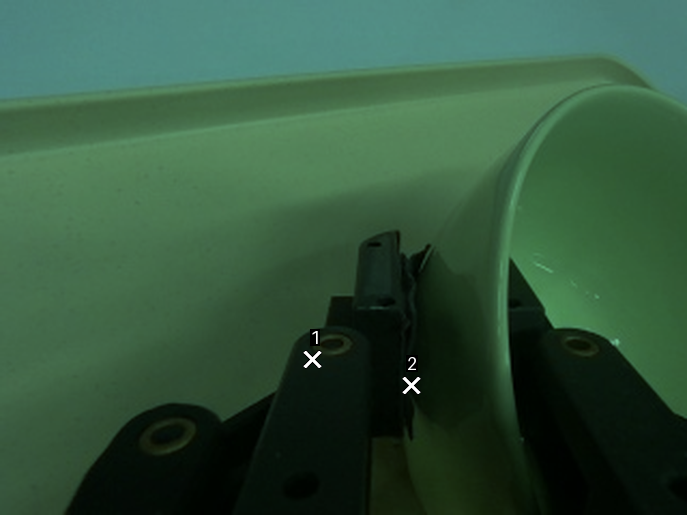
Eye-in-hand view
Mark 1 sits 2.7 in from the camera.
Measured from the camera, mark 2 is 3.6 in away.
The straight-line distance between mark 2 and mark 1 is 1.2 in.
